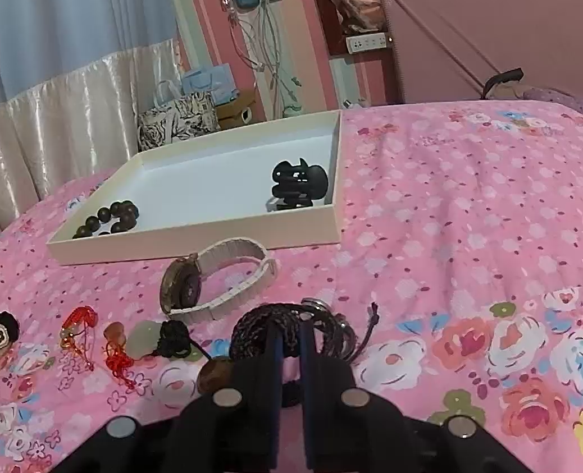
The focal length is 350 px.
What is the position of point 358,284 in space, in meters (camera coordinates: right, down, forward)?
(0.043, 0.031, 0.220)

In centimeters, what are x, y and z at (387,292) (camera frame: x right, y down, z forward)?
(5.9, 3.5, 20.8)

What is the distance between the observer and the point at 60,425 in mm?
165

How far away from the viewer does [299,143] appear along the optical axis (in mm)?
442

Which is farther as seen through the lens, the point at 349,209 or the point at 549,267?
the point at 349,209

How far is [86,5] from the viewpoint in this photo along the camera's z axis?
59.9cm

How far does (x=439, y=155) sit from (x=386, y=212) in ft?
0.372

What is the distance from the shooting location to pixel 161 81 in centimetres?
111.7

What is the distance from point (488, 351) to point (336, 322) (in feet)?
0.284

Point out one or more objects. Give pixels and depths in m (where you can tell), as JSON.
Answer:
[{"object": "watch", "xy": [198, 284], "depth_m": 0.244}, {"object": "black braided cord bracelet", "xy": [254, 327]}, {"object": "pale smooth stone pendant", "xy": [145, 338], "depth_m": 0.214}]

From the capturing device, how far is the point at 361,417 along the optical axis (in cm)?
6.5

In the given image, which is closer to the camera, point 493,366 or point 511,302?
point 493,366

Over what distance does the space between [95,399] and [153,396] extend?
47 mm

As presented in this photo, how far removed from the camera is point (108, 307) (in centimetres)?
25.9

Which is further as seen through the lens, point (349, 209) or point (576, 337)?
point (349, 209)

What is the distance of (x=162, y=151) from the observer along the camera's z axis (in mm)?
501

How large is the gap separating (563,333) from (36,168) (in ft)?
2.907

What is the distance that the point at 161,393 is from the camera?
179 mm
